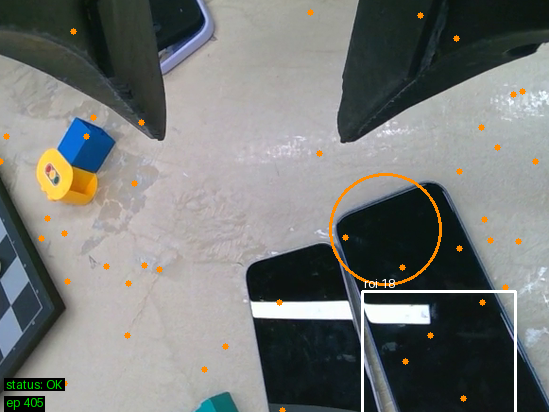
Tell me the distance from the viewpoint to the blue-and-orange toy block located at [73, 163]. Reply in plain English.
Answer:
0.367 m.
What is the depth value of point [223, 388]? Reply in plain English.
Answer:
Around 0.291 m.
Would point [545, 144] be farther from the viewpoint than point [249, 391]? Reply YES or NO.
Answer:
NO
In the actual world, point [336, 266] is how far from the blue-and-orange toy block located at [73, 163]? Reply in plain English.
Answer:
Just about 0.264 m.
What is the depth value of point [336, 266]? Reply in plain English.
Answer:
Looks like 0.267 m.
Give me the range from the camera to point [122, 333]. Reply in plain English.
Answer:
Roughly 0.339 m.
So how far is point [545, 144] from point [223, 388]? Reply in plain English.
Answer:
Around 0.255 m, point to point.
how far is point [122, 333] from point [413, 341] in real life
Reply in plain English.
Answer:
Approximately 0.234 m.
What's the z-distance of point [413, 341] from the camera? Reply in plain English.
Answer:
Around 0.239 m.
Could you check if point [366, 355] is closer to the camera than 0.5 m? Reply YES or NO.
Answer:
YES
